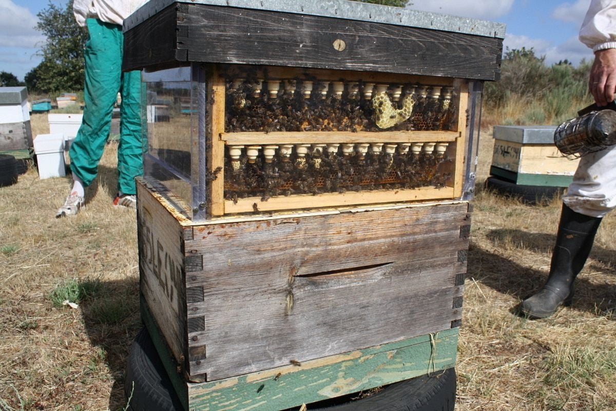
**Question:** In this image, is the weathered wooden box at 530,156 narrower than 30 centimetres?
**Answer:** no

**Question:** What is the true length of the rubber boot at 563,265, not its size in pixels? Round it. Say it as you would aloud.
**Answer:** thirty-seven centimetres

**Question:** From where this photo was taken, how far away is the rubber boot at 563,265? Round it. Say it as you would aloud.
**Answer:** two hundred sixty-two centimetres

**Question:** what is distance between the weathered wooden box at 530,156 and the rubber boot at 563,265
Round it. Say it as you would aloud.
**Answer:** one hundred forty-five centimetres

